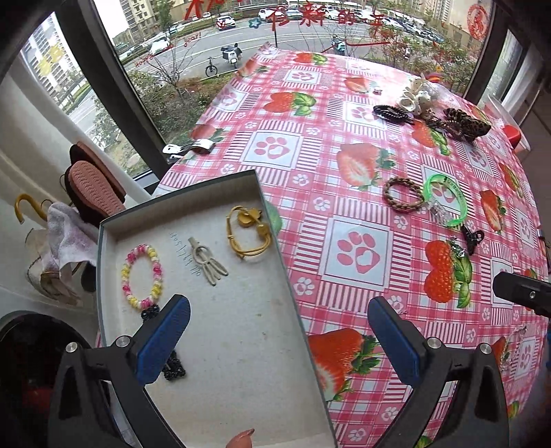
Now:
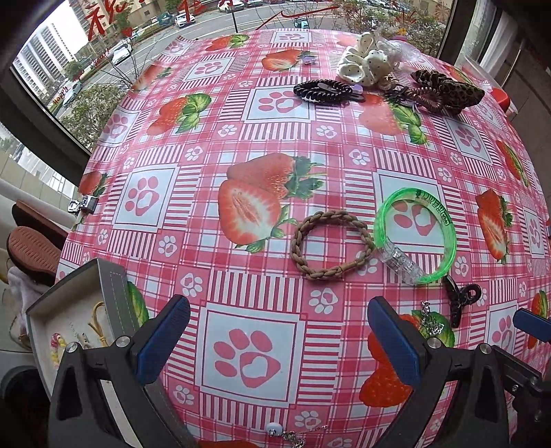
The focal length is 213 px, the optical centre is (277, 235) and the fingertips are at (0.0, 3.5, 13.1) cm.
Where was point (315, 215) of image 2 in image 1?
[394, 178]
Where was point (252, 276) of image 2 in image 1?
[362, 203]
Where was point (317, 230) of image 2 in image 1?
[395, 186]
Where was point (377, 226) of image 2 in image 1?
[425, 190]
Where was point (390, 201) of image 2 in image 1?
[430, 180]
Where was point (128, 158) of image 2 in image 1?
[249, 122]
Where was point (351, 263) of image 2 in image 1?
[414, 204]
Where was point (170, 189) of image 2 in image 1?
[298, 148]
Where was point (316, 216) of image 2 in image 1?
[395, 178]
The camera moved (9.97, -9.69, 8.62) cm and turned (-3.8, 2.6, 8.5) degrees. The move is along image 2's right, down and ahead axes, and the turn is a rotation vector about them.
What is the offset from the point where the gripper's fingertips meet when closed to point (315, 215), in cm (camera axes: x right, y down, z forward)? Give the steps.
Match in image 1: (394, 178)
Lens distortion: too large to triangulate
Estimated depth ≈ 15.2 cm
Right of the camera = (x - centre x) * depth / focal length = (315 - 277) * 15.2 / 213 = 2.7 cm
Down from the camera = (y - centre y) * depth / focal length = (215 - 235) * 15.2 / 213 = -1.4 cm
Offset = (right, down, depth) - fingertips = (2.7, -1.4, 15.2) - (0.0, 3.5, 13.1) = (2.7, -4.9, 2.1) cm
Would the fingertips close on that exact spot? no
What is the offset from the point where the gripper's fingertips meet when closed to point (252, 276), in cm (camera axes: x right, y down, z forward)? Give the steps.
Match in image 1: (362, 203)
Lens distortion: small
With the camera's turn undone = (362, 203) rotated by (3.8, -2.6, -8.5) degrees = (345, 178)
Parallax in y = 178 - 276 = -98 px
Pixels from centre = 178 - 235 = -57 px
Depth = (focal length * move down - pixels from centre * move ahead) / parallax = (213 * (-9.69) - (-57) * 8.62) / (-98) = (-2063.97 - (-491.34)) / (-98) = -1572.63 / (-98) = 16.0 cm
Right of the camera = (x - centre x) * depth / focal length = (252 - 277) * 16.0 / 213 = -1.9 cm
Down from the camera = (y - centre y) * depth / focal length = (276 - 235) * 16.0 / 213 = 3.1 cm
Offset = (right, down, depth) - fingertips = (-1.9, 3.1, 16.0) - (0.0, 3.5, 13.1) = (-1.9, -0.4, 2.9) cm
Would the fingertips close on that exact spot? no
